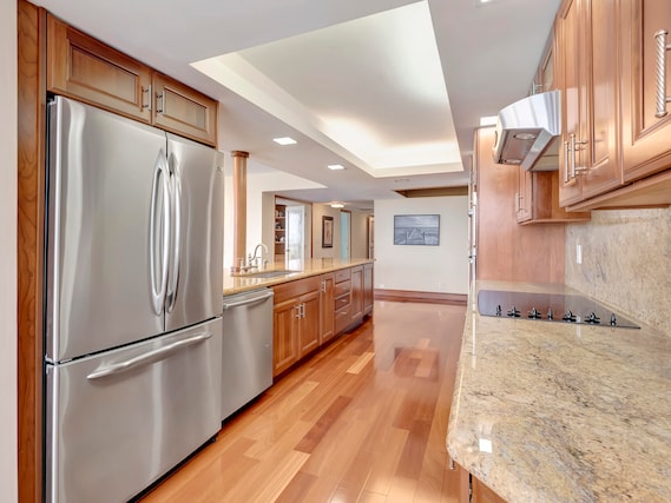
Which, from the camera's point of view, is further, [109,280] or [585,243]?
[585,243]

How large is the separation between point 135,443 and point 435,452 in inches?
61.6

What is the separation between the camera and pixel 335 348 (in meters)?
3.99

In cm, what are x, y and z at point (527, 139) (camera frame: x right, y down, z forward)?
(83, -48, 154)

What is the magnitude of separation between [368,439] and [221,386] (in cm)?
96

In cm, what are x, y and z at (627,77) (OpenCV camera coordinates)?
(62, -37, 76)

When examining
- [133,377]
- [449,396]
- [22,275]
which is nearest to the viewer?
[22,275]

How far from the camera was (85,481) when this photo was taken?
4.75 ft

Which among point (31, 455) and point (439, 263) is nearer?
point (31, 455)

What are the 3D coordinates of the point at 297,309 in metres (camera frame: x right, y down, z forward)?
(-0.34, 0.53, 3.27)

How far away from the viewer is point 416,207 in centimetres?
738

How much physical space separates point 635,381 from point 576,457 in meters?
0.49

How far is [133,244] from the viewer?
5.28ft

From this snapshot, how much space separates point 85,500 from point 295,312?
1.95m

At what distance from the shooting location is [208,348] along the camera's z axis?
2.07 meters

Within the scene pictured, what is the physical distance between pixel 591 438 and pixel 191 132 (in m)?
2.15

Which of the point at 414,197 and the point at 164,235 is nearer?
the point at 164,235

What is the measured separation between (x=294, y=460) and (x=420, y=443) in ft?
2.47

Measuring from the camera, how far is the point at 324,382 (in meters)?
3.04

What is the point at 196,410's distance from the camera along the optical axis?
6.52 feet

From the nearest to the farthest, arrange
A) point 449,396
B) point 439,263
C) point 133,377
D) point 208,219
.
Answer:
point 133,377, point 208,219, point 449,396, point 439,263

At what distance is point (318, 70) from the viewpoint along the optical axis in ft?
8.50

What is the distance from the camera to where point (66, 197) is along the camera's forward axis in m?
1.38
